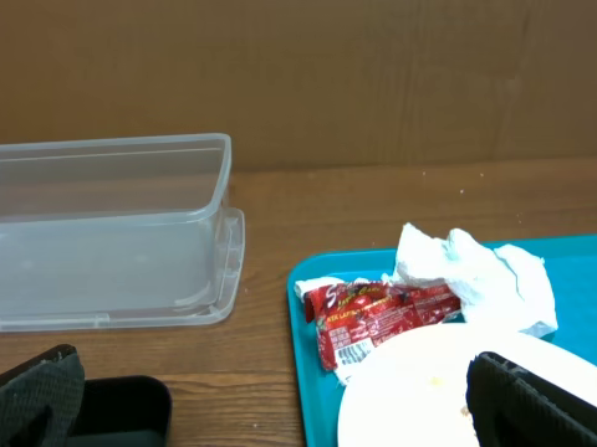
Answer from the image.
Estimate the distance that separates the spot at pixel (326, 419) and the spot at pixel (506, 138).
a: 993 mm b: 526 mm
b

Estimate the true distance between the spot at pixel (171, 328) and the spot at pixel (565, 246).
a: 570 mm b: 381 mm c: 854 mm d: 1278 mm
b

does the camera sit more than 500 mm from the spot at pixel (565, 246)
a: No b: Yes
a

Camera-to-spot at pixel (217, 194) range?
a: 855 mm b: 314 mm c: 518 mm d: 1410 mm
b

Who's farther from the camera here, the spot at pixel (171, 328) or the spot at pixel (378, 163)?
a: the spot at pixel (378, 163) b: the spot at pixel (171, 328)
a

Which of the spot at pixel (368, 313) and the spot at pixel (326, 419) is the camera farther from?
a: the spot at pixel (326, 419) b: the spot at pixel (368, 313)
b

